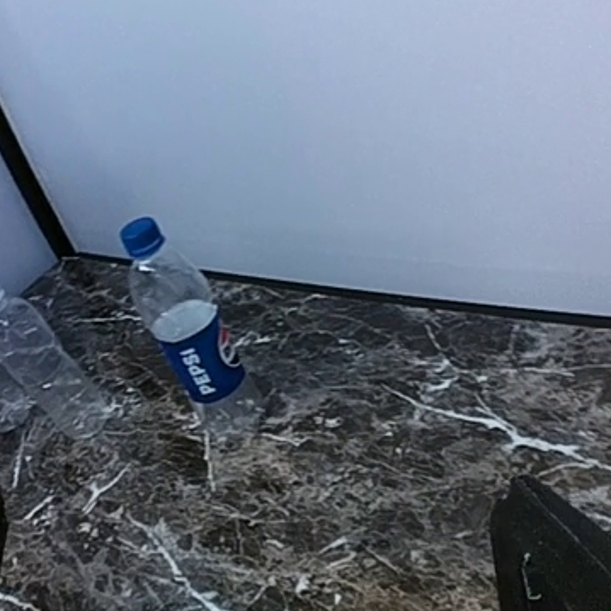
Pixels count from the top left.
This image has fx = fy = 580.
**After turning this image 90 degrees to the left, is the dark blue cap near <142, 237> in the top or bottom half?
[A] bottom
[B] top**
[A]

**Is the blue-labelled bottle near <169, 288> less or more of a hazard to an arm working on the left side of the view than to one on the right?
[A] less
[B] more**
[B]

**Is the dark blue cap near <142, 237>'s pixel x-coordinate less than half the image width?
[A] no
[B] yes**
[B]

